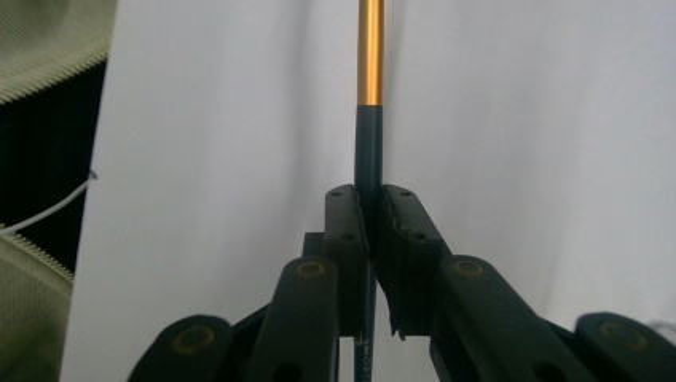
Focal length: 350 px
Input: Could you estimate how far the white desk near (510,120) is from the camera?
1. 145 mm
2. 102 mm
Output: 1. 145 mm
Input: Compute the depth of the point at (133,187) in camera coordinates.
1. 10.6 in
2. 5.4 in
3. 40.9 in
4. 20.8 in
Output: 2. 5.4 in
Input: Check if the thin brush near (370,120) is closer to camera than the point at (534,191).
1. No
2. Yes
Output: 2. Yes
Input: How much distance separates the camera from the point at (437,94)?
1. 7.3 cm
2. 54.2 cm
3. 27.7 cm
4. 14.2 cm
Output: 4. 14.2 cm
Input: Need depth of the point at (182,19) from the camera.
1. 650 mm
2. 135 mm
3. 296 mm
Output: 2. 135 mm
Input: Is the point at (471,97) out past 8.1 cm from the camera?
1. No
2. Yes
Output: 2. Yes
